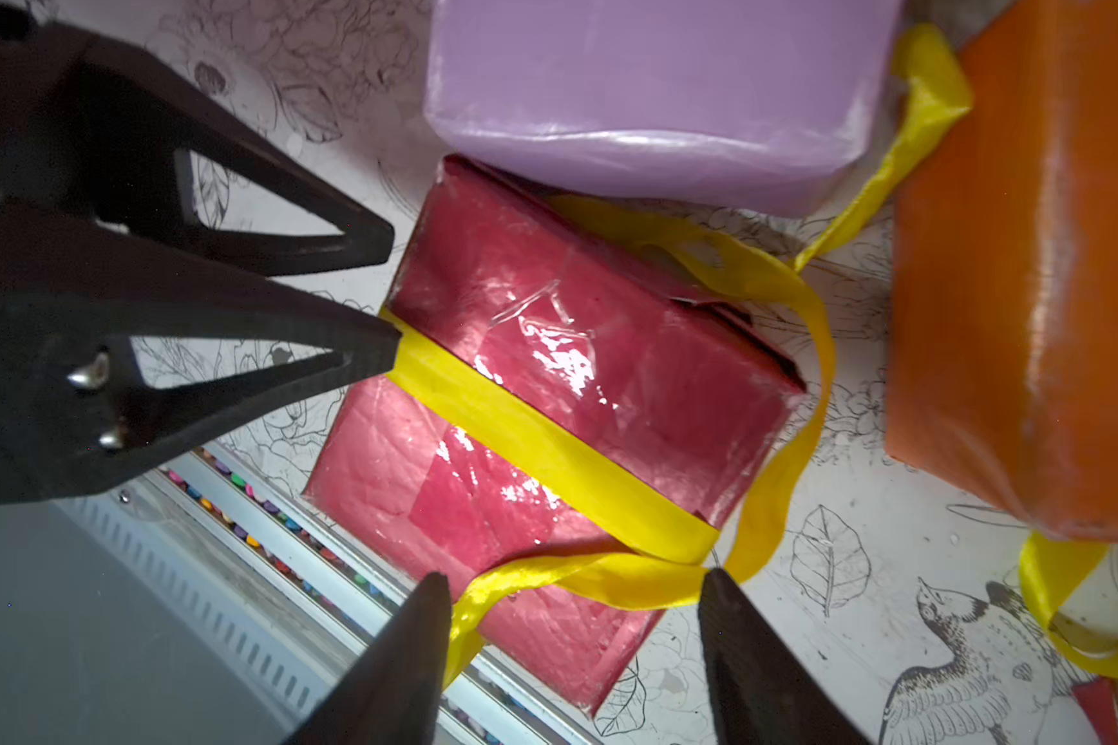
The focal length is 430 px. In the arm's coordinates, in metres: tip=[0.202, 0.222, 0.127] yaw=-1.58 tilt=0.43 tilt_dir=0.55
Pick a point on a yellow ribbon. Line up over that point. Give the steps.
Yellow ribbon: at (547, 460)
Where the gripper would land: (609, 504)
Offset right in the image ≈ -0.021 m
Offset up in the image ≈ 0.013 m
Image right, in the arm's axes = (cos(yaw), sin(yaw)) = (cos(-1.58), sin(-1.58)) = (-0.009, -1.000)
Image up, in the arm's axes = (-sin(yaw), cos(yaw)) = (1.000, -0.009)
Move = offset right * image right + offset up * image up = -0.021 * (-0.009, -1.000) + 0.013 * (1.000, -0.009) = (0.013, 0.021) m
Target = tip + move = (0.202, 0.222) + (0.013, 0.021) = (0.215, 0.243) m
Length of the move = sqrt(0.013^2 + 0.021^2) = 0.025 m
Already lined up (within 0.02 m)? 0.025 >= 0.02, so no
